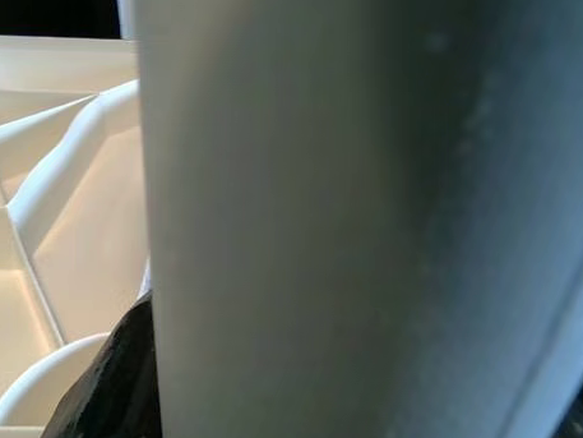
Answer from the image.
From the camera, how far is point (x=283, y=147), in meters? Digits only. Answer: 0.045
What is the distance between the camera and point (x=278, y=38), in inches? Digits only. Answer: 1.7
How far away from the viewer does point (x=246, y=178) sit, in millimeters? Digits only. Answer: 48
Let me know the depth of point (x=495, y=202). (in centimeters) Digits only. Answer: 4.6
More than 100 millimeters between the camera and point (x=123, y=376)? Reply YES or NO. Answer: NO
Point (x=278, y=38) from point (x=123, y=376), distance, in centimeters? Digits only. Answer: 4.4
